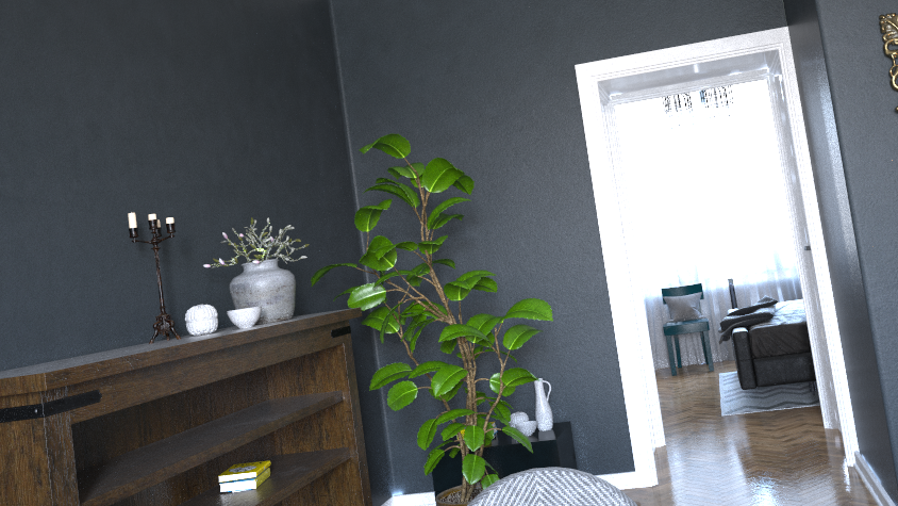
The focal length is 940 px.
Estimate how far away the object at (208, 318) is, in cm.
324.4
